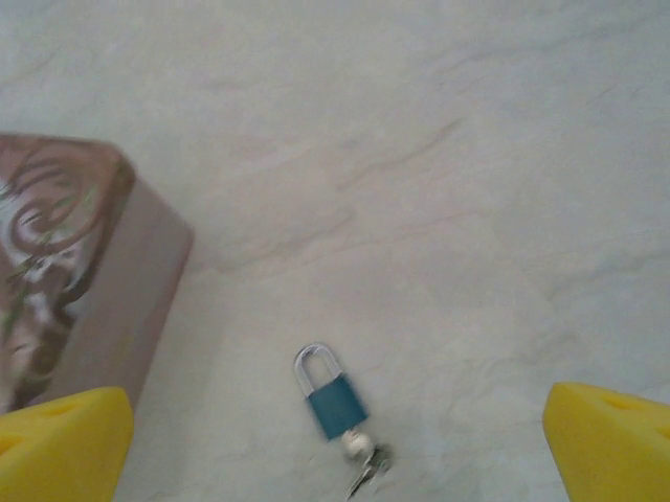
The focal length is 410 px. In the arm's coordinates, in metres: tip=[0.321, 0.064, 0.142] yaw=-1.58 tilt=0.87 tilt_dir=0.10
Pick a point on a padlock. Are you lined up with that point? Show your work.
Padlock: pixel (336, 405)
Going straight down, the gripper lands at: (367, 418)
Gap right in the picture ~ -0.015 m
Gap up in the picture ~ 0.007 m
Picture right, in the arm's axes = (cos(yaw), sin(yaw)) = (cos(-1.58), sin(-1.58)) = (-0.009, -1.000)
Picture up, in the arm's axes = (-sin(yaw), cos(yaw)) = (1.000, -0.009)
Move = gap right * picture right + gap up * picture up = -0.015 * (-0.009, -1.000) + 0.007 * (1.000, -0.009) = (0.007, 0.015) m
Target = tip + move = (0.321, 0.064) + (0.007, 0.015) = (0.328, 0.079) m
Distance to move = sqrt(0.007**2 + 0.015**2) = 0.017 m
Lined up (within 0.02 m)? 0.017 < 0.02, so yes
